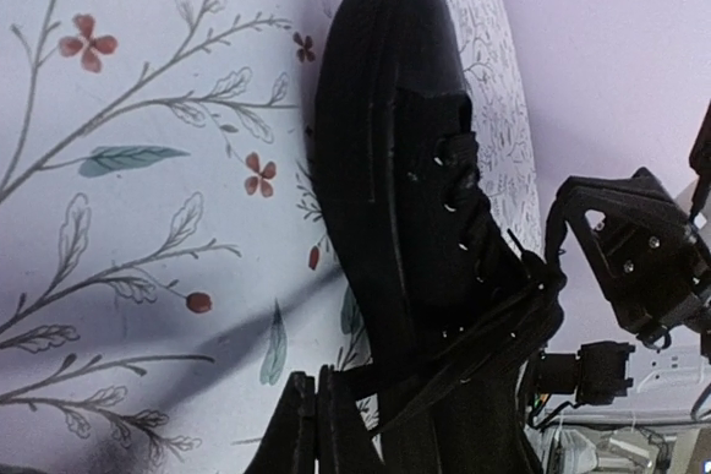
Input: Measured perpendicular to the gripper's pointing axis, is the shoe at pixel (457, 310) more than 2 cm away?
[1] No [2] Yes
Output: [2]
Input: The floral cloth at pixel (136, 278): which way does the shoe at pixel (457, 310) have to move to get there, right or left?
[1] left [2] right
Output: [1]
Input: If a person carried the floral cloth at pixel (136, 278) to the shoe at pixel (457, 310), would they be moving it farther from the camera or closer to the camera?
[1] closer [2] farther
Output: [2]
